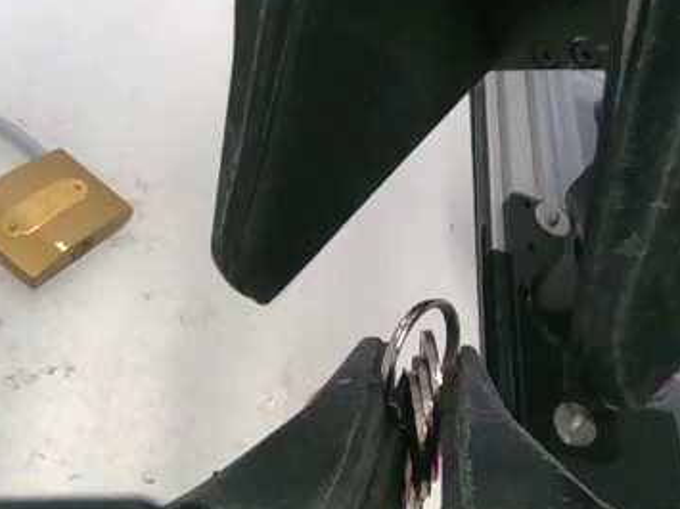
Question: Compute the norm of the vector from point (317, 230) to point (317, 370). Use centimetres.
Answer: 30.7

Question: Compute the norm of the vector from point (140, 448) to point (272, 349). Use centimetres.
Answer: 8.8

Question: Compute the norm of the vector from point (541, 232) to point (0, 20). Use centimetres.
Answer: 36.1

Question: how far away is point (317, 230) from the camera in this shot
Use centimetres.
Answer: 15.0

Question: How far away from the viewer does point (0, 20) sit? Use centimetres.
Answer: 50.7

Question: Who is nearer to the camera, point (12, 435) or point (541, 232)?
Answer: point (12, 435)

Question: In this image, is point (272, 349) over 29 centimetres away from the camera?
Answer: Yes

